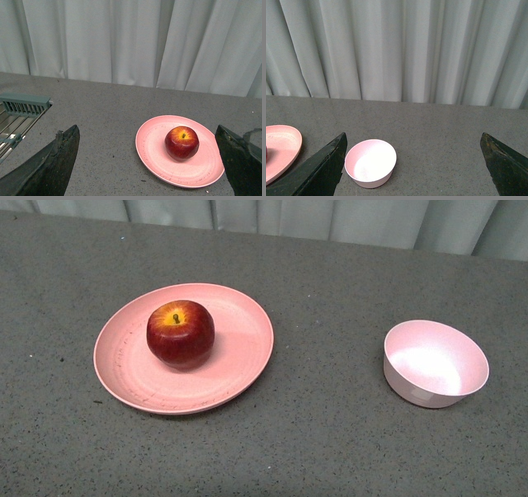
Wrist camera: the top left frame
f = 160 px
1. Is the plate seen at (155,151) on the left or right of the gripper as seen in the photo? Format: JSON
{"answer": "right"}
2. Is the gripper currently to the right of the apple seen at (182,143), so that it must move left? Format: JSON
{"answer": false}
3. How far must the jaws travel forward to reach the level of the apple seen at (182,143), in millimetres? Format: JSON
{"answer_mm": 195}
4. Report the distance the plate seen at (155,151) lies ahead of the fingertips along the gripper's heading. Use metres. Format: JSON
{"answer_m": 0.225}
